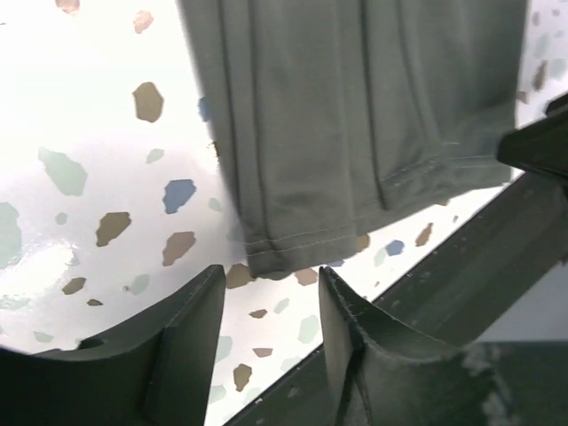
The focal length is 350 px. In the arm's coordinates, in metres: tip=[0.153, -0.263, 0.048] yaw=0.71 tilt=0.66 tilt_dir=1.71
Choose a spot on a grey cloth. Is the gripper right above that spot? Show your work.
Grey cloth: at (361, 111)
Spot straight below the gripper: (255, 255)
Error right in the image ≈ 0.069 m
Error up in the image ≈ 0.066 m
Image right, in the arm's axes = (cos(yaw), sin(yaw)) = (cos(0.71), sin(0.71)) = (0.758, 0.652)
Image up, in the arm's axes = (-sin(yaw), cos(yaw)) = (-0.652, 0.758)
Move = error right × image right + error up × image up = 0.069 × (0.758, 0.652) + 0.066 × (-0.652, 0.758) = (0.009, 0.095) m
Goal = tip + move = (0.153, -0.263) + (0.009, 0.095) = (0.162, -0.168) m
Length of the move = √(0.009² + 0.095²) = 0.095 m
Lined up (within 0.02 m)? 0.095 ≥ 0.02, so no
